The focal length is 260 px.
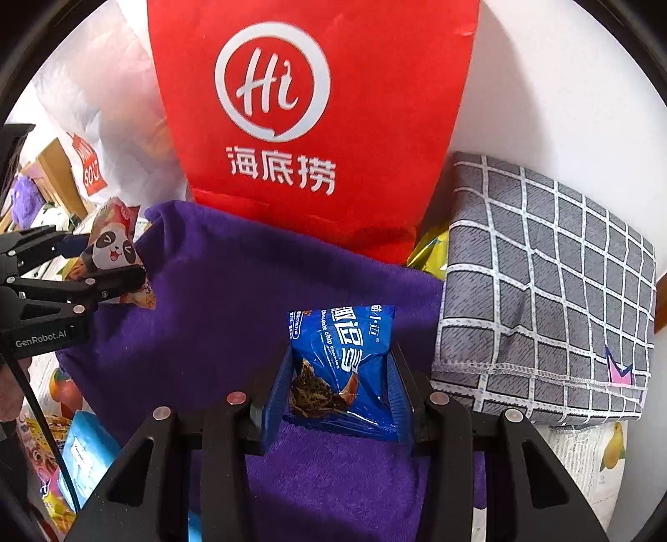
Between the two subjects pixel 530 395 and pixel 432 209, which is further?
pixel 432 209

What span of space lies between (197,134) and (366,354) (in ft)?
0.667

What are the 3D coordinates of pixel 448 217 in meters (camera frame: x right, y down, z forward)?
(0.094, -0.056, 0.201)

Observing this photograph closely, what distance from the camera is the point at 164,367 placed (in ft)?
0.534

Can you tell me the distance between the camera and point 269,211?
20.5 cm

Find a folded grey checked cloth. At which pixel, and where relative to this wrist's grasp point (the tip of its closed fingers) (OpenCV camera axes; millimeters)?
[542, 292], offset (158, -29, 25)

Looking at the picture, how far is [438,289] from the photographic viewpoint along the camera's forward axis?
0.177 m

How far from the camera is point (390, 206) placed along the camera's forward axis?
6.51 inches

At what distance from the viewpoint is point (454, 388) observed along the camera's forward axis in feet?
0.429

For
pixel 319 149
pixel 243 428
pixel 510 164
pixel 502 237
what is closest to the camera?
pixel 243 428

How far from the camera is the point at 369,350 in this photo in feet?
0.334

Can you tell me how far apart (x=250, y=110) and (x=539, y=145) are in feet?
0.848

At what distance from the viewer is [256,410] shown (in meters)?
0.067

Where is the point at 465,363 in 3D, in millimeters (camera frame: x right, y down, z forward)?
(75, 47, 134)

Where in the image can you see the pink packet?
(112, 250)

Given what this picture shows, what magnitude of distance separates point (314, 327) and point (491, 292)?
0.390 feet

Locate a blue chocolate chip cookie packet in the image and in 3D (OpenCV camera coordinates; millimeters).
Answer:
(342,359), at (1, 31, 101)

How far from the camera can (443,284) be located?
0.571 feet

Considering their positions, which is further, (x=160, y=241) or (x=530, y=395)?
(x=160, y=241)

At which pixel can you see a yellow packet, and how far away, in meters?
(432, 250), 0.199 meters

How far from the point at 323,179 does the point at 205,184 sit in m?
0.127
